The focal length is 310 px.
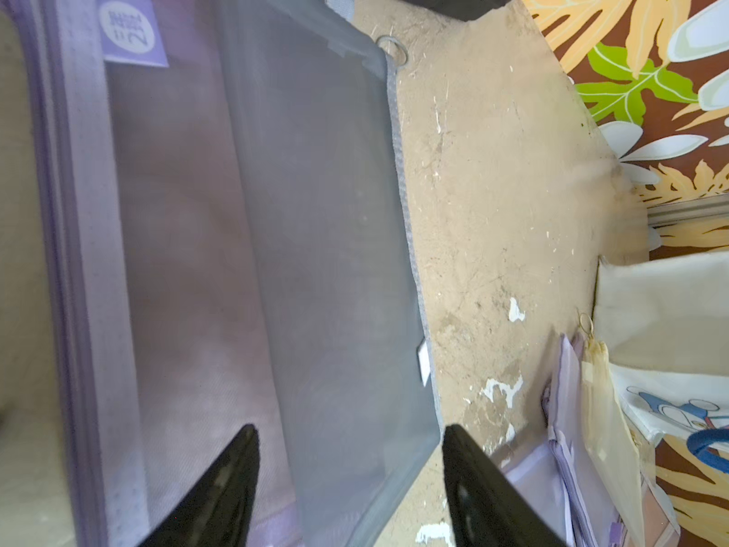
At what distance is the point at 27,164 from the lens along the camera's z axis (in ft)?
0.30

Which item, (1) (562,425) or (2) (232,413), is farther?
(1) (562,425)

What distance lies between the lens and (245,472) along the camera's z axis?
79 mm

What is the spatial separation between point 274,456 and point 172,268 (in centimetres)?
8.8

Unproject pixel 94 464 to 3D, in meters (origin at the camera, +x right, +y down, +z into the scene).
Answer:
(-0.081, 0.054, 0.089)

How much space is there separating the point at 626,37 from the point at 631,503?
522mm

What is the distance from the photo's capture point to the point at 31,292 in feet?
0.30

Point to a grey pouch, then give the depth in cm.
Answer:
(334,236), 16.3 cm

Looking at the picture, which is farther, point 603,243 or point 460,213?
point 603,243

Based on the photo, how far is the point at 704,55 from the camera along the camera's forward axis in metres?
0.39

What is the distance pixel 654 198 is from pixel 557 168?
1.611 ft

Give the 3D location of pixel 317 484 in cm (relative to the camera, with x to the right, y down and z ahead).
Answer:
(-2.3, 9.7, 15.0)

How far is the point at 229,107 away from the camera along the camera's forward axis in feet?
0.43

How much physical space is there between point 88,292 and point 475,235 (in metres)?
0.24

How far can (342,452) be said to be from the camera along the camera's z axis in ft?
0.53

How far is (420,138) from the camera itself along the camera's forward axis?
0.706 ft

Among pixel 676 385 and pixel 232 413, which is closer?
pixel 232 413

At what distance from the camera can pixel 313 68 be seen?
16.1 cm
